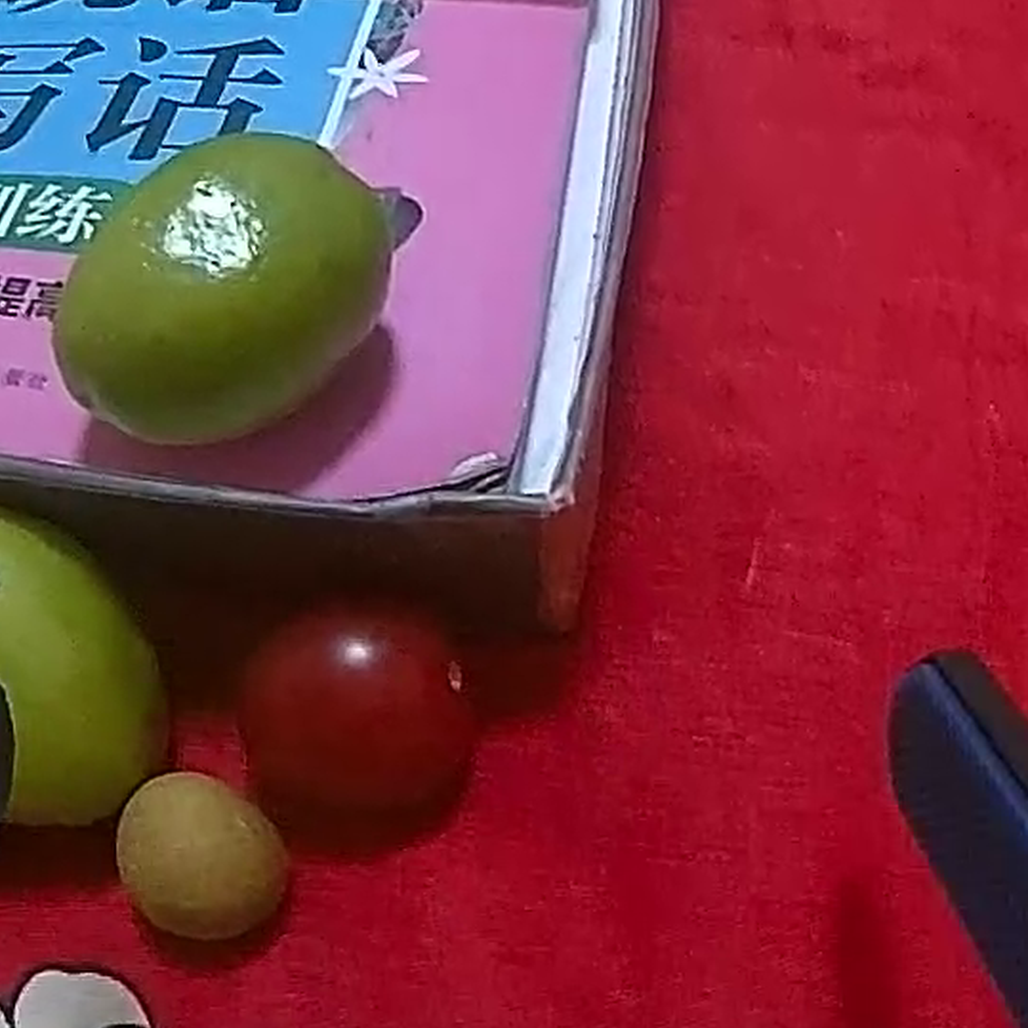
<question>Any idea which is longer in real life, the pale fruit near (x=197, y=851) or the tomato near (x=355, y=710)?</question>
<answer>the tomato</answer>
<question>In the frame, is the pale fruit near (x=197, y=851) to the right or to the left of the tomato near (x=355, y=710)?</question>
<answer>left</answer>
